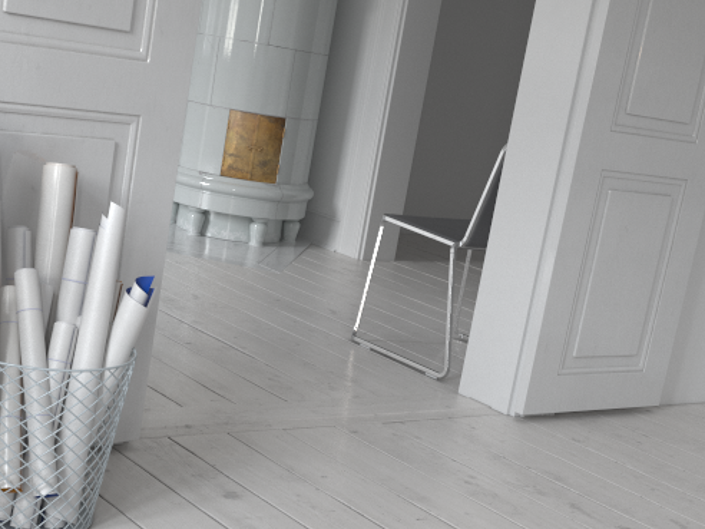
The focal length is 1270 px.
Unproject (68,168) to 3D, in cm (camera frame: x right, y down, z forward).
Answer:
(-56, -19, 252)

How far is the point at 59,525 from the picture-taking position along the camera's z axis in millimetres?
2397

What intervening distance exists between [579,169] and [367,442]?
1.02m

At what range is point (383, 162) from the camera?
6.24 m

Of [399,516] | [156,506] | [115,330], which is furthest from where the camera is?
[399,516]

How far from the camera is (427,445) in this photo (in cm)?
340

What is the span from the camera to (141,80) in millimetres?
2711

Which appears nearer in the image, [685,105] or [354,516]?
[354,516]

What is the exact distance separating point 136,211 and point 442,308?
2750 mm

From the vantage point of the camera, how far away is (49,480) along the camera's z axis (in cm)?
232

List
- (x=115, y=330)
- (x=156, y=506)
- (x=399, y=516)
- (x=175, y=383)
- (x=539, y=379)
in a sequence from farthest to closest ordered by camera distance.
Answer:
1. (x=539, y=379)
2. (x=175, y=383)
3. (x=399, y=516)
4. (x=156, y=506)
5. (x=115, y=330)

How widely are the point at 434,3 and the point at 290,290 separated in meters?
1.81

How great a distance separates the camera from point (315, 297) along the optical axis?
516 cm

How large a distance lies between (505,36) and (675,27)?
396cm

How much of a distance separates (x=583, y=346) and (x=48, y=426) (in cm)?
199

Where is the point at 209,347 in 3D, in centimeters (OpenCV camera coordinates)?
(-45, 27, 403)

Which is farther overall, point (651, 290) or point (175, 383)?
point (651, 290)

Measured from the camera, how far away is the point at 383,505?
2.86 m

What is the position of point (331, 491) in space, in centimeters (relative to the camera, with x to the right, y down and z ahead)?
(-5, 52, 290)

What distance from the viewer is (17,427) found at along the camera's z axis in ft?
7.69

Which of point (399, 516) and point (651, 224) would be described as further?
point (651, 224)

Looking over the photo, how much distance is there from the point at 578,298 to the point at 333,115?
2888 mm

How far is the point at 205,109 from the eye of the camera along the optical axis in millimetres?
6015
